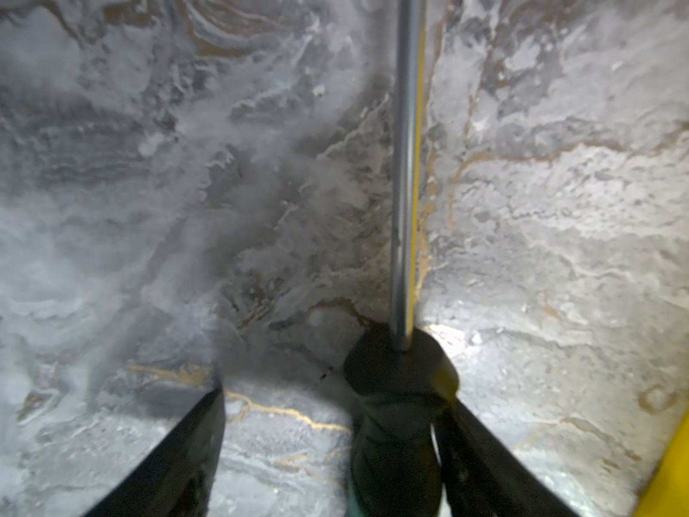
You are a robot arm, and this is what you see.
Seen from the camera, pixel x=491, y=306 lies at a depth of 9 cm.
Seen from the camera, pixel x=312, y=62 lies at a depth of 7 cm.
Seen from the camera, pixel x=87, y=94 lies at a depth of 7 cm.
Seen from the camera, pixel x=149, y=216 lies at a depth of 8 cm.
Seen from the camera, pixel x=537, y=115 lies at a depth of 8 cm.
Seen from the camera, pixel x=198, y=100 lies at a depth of 7 cm.
